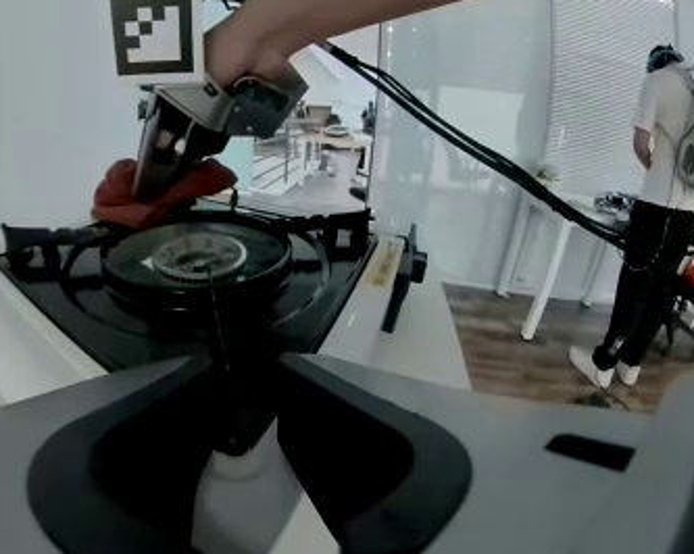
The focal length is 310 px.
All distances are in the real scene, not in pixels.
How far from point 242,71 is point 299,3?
0.063 m

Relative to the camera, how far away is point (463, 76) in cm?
189.2

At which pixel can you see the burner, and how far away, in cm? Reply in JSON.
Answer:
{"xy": [196, 257], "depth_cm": 20.5}

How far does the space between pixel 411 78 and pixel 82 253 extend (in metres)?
2.235

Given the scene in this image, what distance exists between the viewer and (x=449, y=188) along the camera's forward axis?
2404 mm

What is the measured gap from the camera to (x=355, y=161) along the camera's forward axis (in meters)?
2.840

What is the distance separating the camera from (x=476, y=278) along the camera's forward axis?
2.808 m

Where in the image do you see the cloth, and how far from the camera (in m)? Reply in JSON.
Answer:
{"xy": [126, 196], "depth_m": 0.230}

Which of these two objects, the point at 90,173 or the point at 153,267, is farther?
the point at 90,173

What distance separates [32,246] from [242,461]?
0.185m

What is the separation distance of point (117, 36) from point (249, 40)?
9.0 centimetres

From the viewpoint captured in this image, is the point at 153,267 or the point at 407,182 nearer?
the point at 153,267

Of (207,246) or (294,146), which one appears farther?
(294,146)

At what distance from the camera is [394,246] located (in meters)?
0.270

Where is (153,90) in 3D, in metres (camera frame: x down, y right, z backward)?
(-0.129, -0.131, -0.163)

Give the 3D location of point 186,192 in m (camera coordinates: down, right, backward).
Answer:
(-0.073, -0.143, -0.250)

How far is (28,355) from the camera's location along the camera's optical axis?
0.094m

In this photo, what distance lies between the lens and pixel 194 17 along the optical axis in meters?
0.130

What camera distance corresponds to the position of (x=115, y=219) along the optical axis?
23.0 cm
